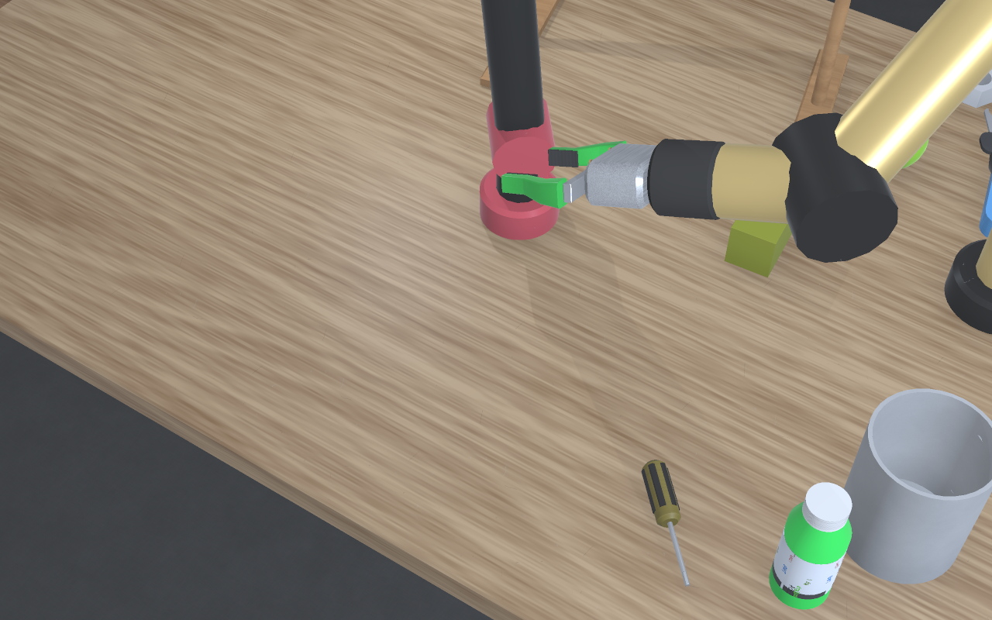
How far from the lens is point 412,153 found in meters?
1.241

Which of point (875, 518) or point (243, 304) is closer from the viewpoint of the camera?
point (875, 518)

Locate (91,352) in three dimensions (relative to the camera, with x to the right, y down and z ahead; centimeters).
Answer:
(-32.8, 3.4, 108.9)

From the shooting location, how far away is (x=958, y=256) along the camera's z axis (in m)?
1.117

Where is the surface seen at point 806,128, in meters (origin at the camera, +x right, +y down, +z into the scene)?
(0.195, -0.114, 0.840)

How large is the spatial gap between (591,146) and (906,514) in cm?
33.4

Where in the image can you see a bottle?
(812,547)

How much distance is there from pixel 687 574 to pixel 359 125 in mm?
544

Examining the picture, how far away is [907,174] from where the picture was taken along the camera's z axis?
1226mm

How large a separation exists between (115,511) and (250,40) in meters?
0.771

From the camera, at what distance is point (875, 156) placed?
81.9 cm

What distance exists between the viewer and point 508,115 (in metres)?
1.077

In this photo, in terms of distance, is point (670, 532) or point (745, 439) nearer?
point (670, 532)

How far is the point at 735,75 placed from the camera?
1.314 meters

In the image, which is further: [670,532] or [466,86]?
[466,86]

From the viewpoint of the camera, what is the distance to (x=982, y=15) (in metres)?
0.807

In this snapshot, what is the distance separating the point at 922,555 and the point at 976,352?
0.236m

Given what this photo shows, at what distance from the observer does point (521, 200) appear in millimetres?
1149
